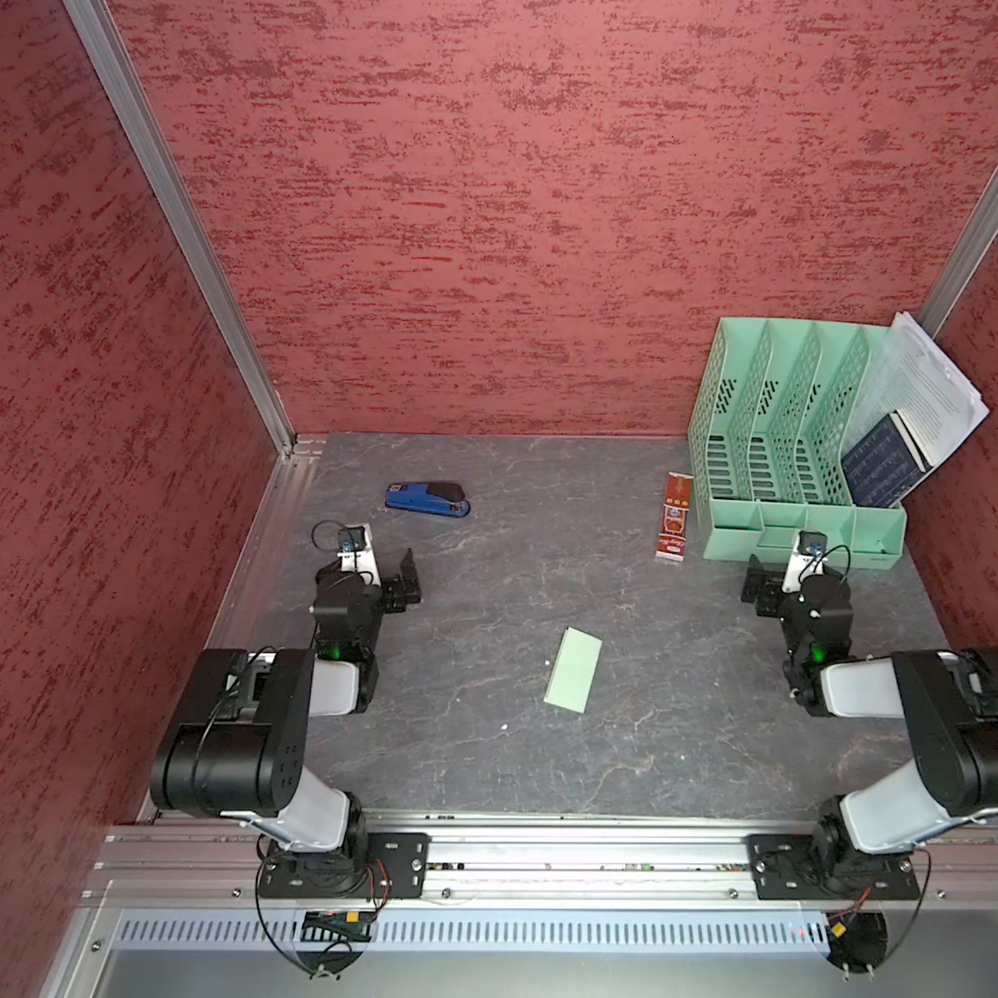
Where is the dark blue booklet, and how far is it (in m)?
(881, 465), 1.018 m
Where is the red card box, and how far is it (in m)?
(672, 535), 1.068 m
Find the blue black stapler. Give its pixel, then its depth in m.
(425, 496), 1.086 m
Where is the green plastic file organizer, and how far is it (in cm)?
(770, 428), 122.1 cm
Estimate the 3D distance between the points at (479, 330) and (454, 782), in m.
0.725
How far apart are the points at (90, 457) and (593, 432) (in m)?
0.846
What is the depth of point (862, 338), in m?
1.032
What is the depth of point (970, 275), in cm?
95.7
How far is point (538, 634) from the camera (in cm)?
95.6
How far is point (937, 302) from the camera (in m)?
0.996
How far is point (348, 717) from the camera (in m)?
0.877
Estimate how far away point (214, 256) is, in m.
0.963
